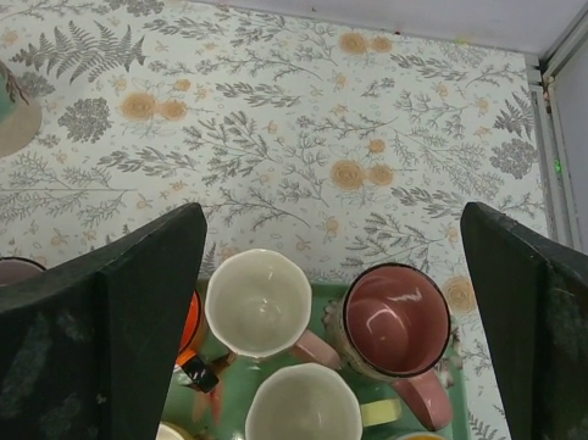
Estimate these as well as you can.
1. Which would survive longer if the image were gradually cropped from the right: the white mug located at (256, 304) or the pink mug located at (393, 317)?
The white mug.
2. To set a cup at the far right of the pair in the image, next to which object should it go, the pink mug located at (393, 317) or the white mug located at (256, 304)?
The pink mug.
